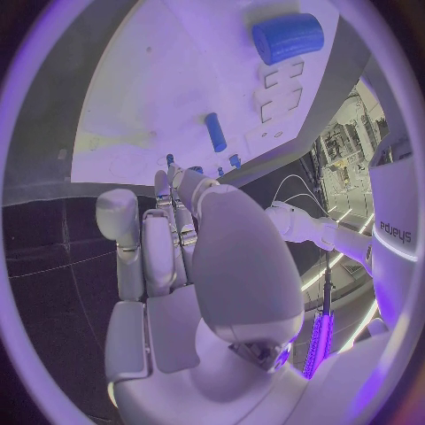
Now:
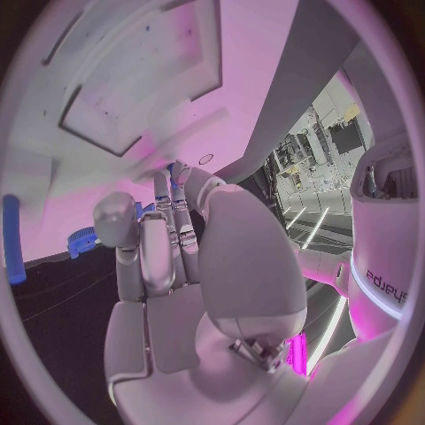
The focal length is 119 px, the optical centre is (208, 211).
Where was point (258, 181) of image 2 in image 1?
[306, 165]
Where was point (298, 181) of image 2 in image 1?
[346, 177]
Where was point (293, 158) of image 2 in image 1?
[342, 151]
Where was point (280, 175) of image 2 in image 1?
[328, 168]
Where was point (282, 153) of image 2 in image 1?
[331, 144]
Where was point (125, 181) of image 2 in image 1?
[241, 137]
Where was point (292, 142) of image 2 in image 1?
[341, 132]
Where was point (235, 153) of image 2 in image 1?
[291, 134]
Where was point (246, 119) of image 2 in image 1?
[300, 114]
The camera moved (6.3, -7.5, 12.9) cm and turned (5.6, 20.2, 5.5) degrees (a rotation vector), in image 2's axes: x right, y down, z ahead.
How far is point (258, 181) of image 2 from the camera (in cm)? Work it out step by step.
In image 1: (306, 165)
Lens distortion: too large to triangulate
Estimated depth: about 67.0 cm
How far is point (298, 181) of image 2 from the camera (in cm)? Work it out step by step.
In image 1: (346, 177)
Lens distortion: too large to triangulate
Estimated depth: about 241.2 cm
